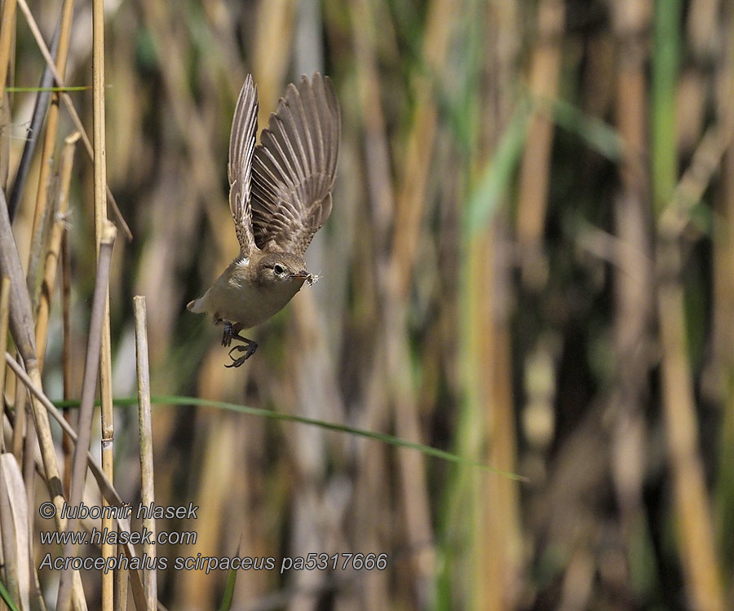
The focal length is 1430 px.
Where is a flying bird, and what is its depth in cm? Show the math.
Location: (275, 204)
Endpoints: (233, 366), (316, 72)
Size in the image = √((316 - 233)² + (366 - 72)²) = 305 px
Physical size ≈ 11.3 cm
Depth = focal length · physical size / size in the image = 1430 · 11.3 / 305 = 53.0 cm
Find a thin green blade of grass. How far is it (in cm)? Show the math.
Location: (308, 421)
Endpoints: (54, 402), (523, 480)
Size in the image = √((523 - 54)² + (480 - 402)²) = 475 px
Physical size ≈ 14.9 cm
Depth = focal length · physical size / size in the image = 1430 · 14.9 / 475 = 44.9 cm
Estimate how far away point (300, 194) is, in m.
0.552
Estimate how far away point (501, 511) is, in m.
0.670
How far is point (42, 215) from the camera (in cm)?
45.8
